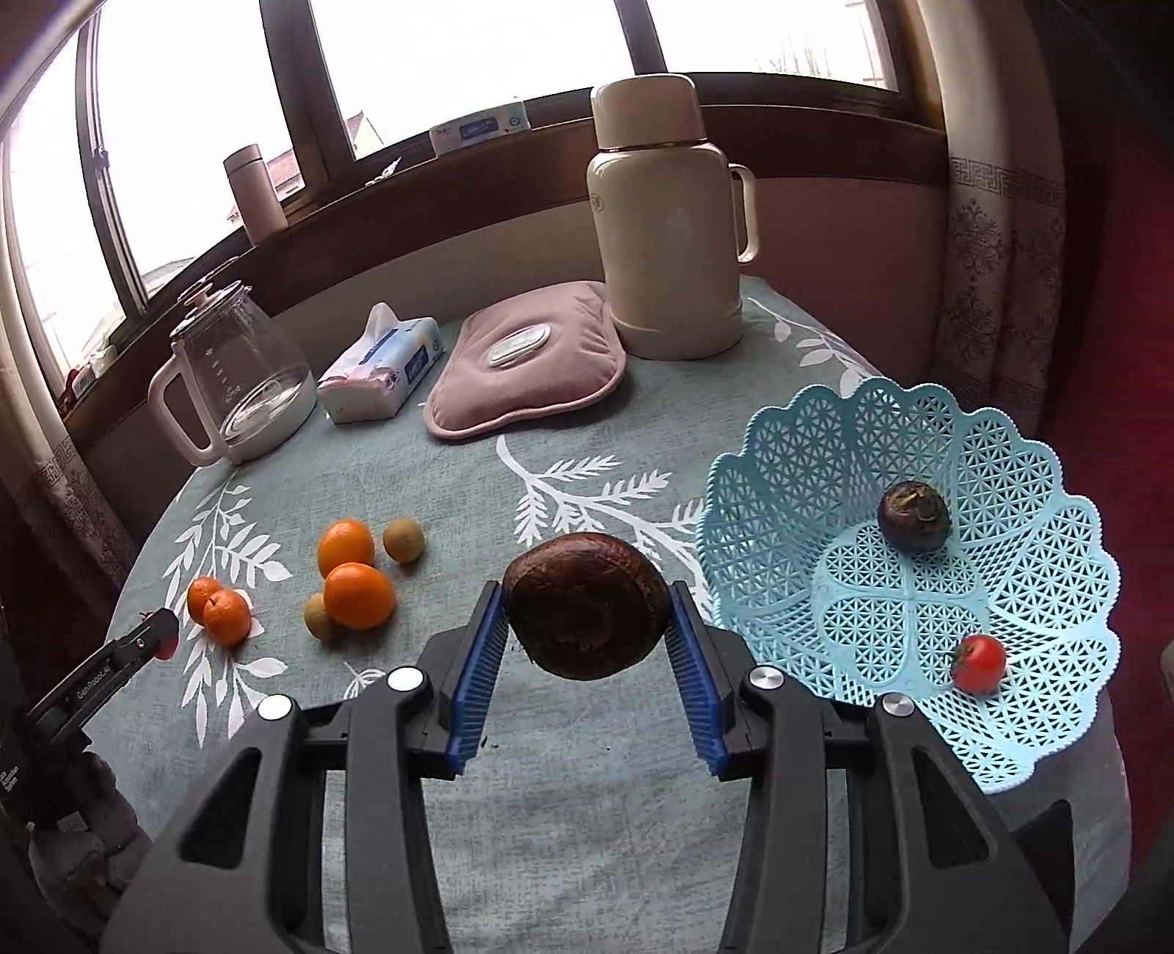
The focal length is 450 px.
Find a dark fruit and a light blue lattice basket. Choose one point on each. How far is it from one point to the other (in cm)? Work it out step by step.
Dark fruit: at (585, 597), depth ≈ 10.3 cm
Light blue lattice basket: at (800, 568), depth ≈ 20.0 cm
Offset across the image ≈ 10.7 cm
Depth offset = 20.0 - 10.3 = 9.7 cm
Distance = sqrt(offset across the image^2 + depth offset^2) = sqrt(10.7^2 + 9.7^2) = 14.4 cm
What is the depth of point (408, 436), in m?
0.37
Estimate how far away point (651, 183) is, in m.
0.28
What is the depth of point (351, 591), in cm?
21.9
